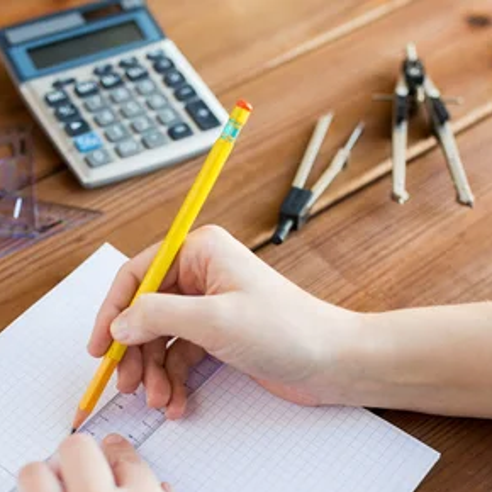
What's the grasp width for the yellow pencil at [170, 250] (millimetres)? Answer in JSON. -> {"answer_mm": 8}
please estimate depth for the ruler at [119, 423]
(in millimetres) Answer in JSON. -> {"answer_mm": 583}
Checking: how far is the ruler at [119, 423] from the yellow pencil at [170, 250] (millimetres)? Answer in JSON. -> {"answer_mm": 81}
